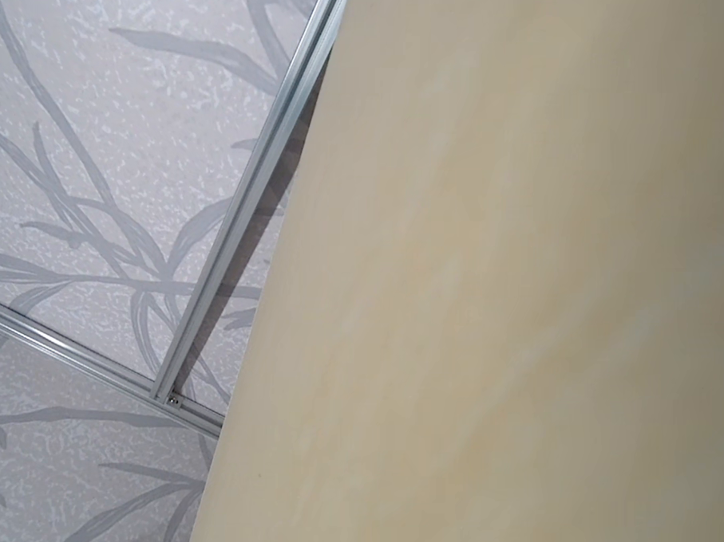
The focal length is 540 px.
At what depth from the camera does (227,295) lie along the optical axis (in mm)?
770

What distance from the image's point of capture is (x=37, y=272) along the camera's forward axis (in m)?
0.795

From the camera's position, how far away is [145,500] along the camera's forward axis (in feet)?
2.705

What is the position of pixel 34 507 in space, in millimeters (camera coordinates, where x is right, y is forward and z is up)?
(-506, 729, -342)

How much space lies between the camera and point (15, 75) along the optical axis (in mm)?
597

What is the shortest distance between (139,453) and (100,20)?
25.19 inches

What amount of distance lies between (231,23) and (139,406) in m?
0.652

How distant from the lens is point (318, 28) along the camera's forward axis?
19.74 inches

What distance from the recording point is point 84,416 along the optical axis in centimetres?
84.9

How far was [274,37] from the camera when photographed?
54.8 centimetres

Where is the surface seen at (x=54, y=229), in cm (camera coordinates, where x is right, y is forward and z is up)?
(-45.7, 73.4, 5.9)

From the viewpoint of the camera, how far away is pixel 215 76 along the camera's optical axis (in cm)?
57.7

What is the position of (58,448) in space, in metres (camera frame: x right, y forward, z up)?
(-0.504, 0.797, -0.275)

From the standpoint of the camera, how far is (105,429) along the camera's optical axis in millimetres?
857

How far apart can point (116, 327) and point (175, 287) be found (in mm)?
170
